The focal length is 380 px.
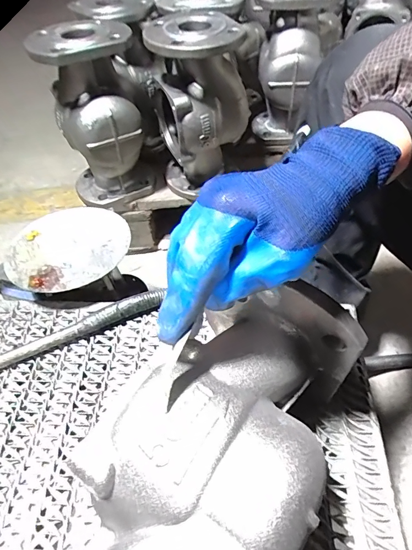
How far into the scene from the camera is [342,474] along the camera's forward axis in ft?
1.140

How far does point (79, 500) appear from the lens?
34.9 cm

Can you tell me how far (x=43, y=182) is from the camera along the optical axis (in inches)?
40.24

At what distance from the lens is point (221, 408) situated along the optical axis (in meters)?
0.247

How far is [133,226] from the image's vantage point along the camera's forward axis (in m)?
0.779

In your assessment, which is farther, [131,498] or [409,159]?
[409,159]

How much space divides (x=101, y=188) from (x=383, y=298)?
1.879 feet

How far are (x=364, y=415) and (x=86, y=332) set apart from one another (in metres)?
0.322

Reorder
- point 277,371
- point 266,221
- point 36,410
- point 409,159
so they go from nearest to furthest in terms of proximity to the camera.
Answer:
point 266,221 < point 409,159 < point 277,371 < point 36,410

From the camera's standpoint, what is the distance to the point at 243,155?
2.761 feet

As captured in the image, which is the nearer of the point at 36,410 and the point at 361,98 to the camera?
the point at 361,98

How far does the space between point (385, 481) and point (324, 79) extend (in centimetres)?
39.0

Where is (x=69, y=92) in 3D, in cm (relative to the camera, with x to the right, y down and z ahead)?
(-23.7, -31.6, 65.3)

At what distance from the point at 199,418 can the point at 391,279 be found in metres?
0.588

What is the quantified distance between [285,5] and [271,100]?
17.9cm

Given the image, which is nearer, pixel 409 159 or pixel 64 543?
pixel 409 159

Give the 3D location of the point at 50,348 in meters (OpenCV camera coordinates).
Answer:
(-0.186, 0.088, 0.451)

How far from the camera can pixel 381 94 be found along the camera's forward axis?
25.9 cm

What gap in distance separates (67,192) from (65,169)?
10.8 cm

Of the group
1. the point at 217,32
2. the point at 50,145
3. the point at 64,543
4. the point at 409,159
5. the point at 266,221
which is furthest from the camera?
the point at 50,145

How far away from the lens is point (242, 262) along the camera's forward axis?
23.0cm

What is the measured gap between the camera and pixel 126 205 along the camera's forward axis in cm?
74.7

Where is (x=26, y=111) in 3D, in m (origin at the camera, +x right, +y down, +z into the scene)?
(-0.488, -0.445, 1.029)
